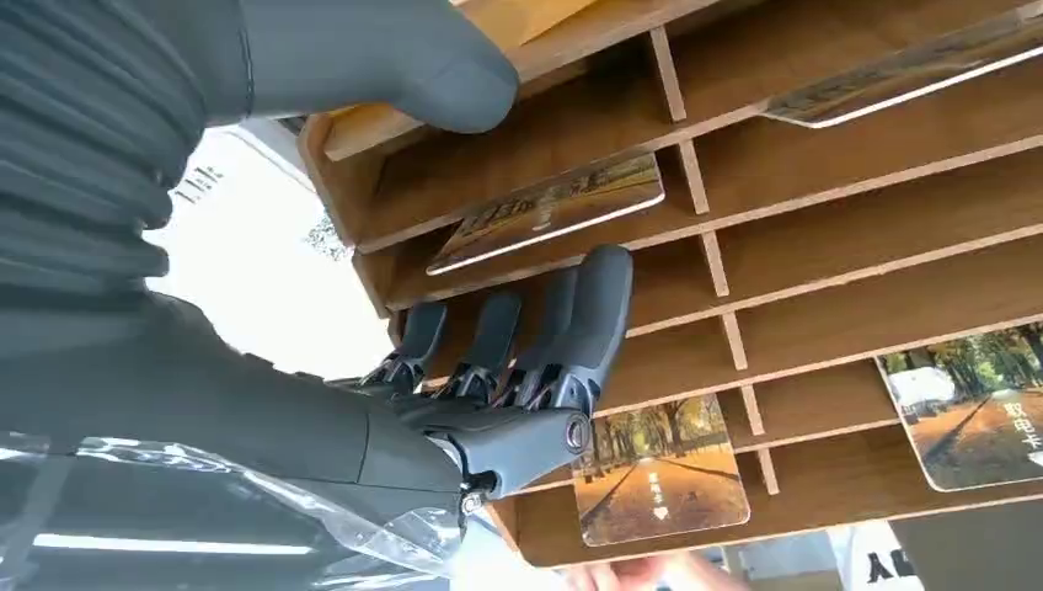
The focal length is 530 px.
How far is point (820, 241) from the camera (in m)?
0.155
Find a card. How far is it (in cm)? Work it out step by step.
Location: (657, 480)
Edges: (574, 485), (734, 457)
Apparent size = √((734 - 574)² + (485 - 457)²) = 162 px
Physical size ≈ 5.4 cm
Depth = focal length · physical size / apparent size = 530 · 5.4 / 162 = 17.7 cm
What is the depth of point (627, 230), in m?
0.152
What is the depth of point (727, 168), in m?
0.153
